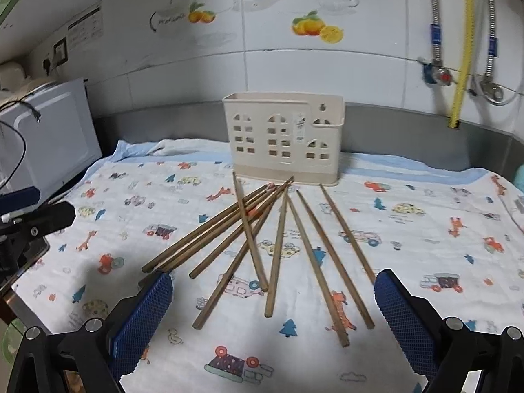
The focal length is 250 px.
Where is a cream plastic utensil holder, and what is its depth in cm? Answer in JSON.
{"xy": [282, 135], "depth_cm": 38.4}
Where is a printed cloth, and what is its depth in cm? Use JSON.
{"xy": [250, 383], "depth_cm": 16.8}
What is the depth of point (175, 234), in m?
0.330
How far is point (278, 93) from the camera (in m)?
0.407
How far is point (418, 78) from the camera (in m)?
0.403
